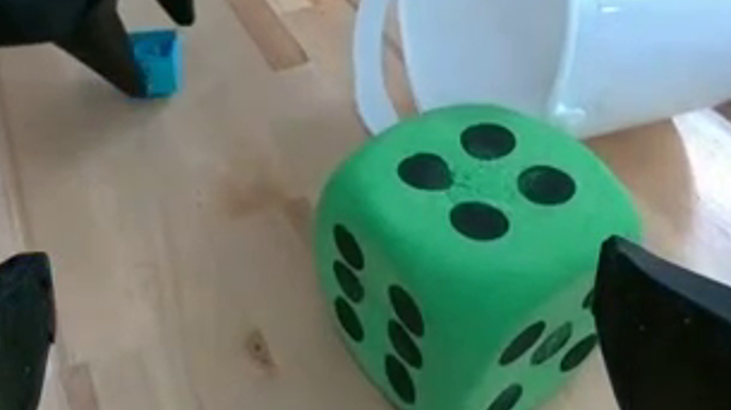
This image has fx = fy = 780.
i wonder if the green die is wider than 5.2 centimeters
Write 1 for yes and 0 for no.

1

Estimate the camera's range to the green die. Round it. Tell me briefly.

Maybe 21 centimeters.

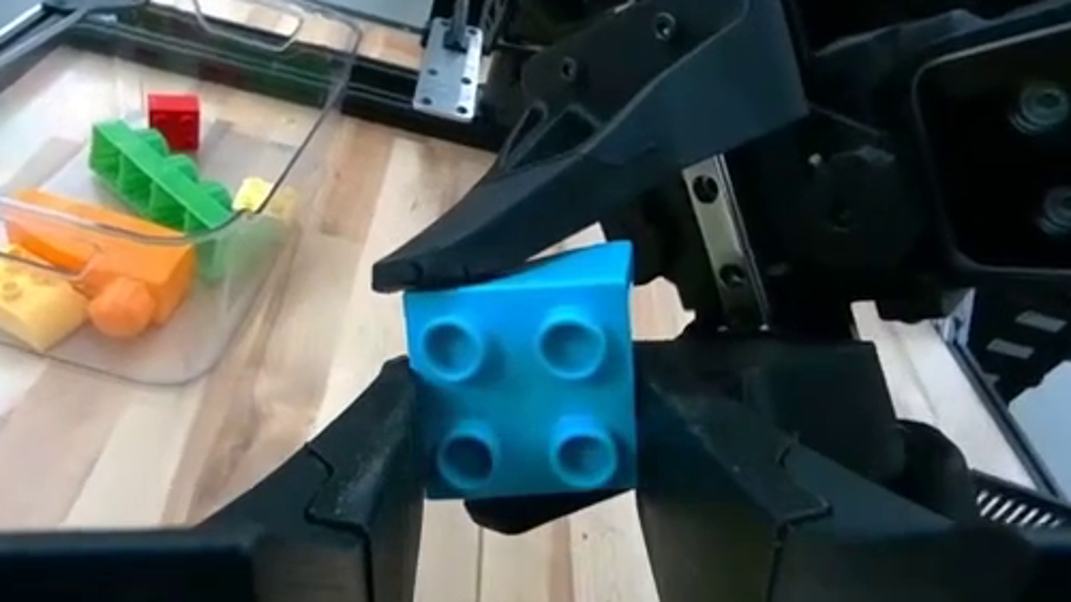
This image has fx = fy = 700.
i wonder if the small blue brick is wider than 5 centimeters
Write 1 for yes and 0 for no.

0

Estimate the camera's range to the small blue brick. Round it. Tell me briefly.

Maybe 9 centimeters.

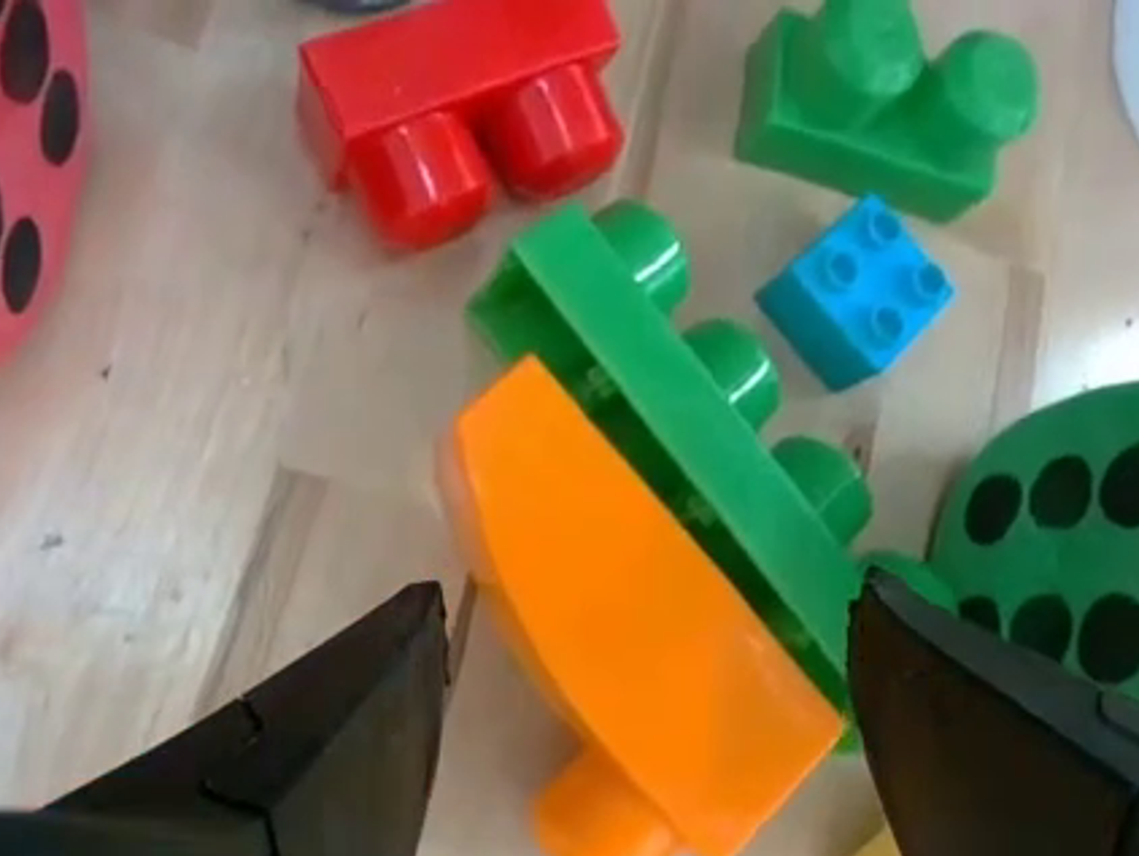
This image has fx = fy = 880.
Estimate the camera's range to the orange brick near <638, 635>. Round it. Tell me briefly.

Maybe 16 centimeters.

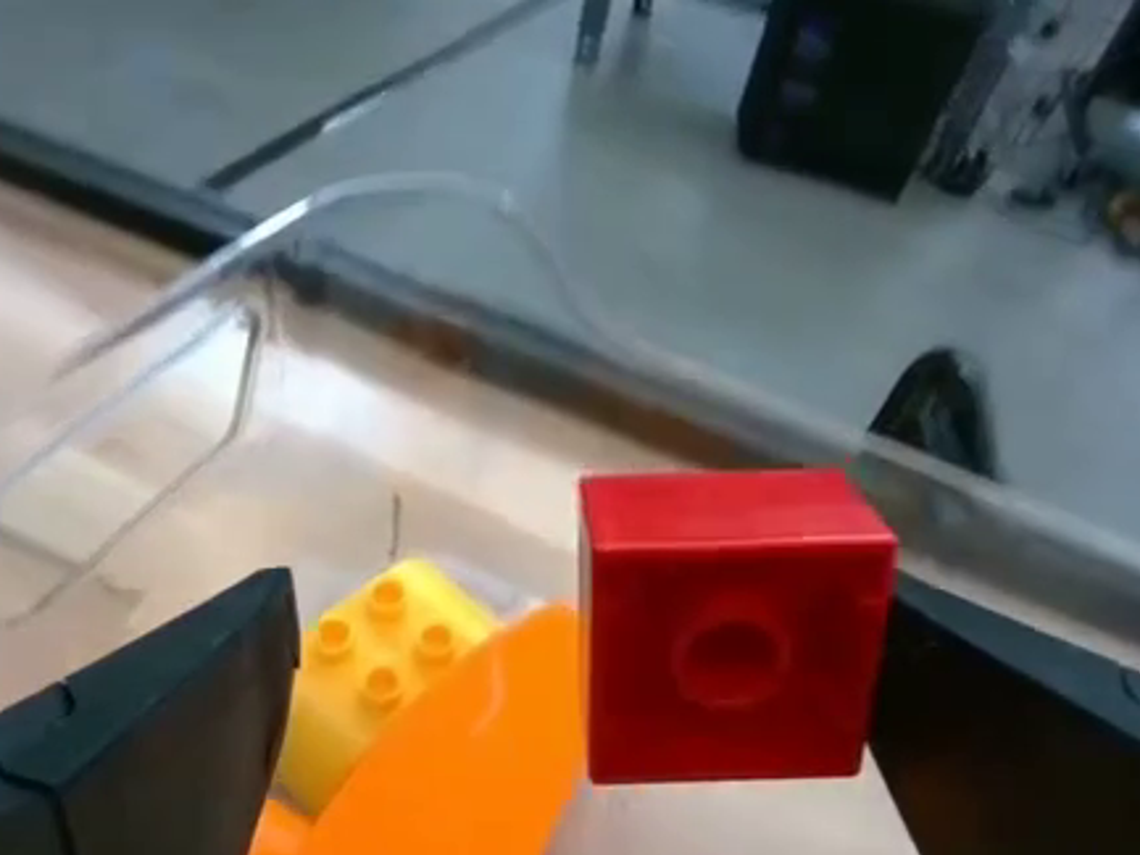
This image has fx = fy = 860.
Estimate the camera's range to the red brick. Round it. Tell me briefly.

Maybe 9 centimeters.

